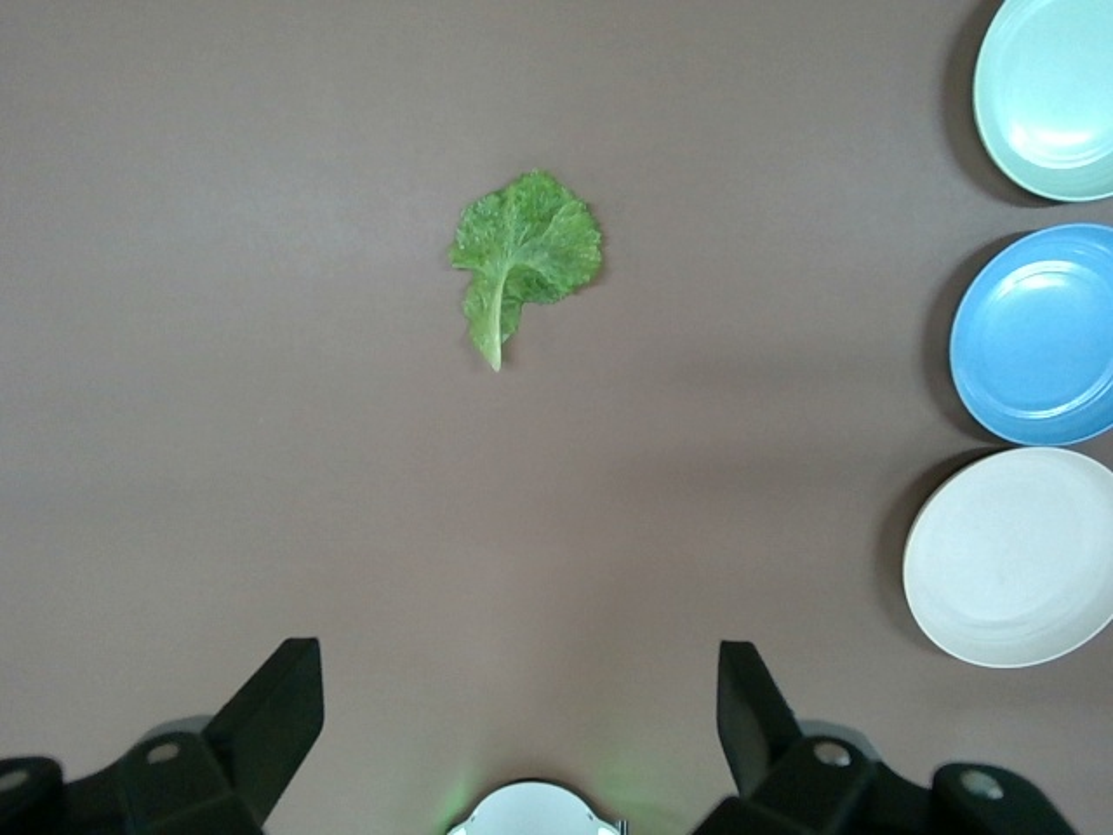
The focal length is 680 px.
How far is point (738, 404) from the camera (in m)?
0.63
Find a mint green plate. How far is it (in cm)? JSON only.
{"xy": [1046, 60], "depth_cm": 55.7}
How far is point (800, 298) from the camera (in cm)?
61.2
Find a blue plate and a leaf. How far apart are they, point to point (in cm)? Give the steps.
Blue plate: at (1033, 320), depth ≈ 60.3 cm
Leaf: at (527, 239), depth ≈ 58.5 cm
Offset in the image plane ≈ 46.1 cm
Depth offset = 60.3 − 58.5 = 1.8 cm
Total distance = √(offset in the image plane² + depth offset²) = √(46.1² + 1.8²) = 46.1 cm
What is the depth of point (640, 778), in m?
0.72
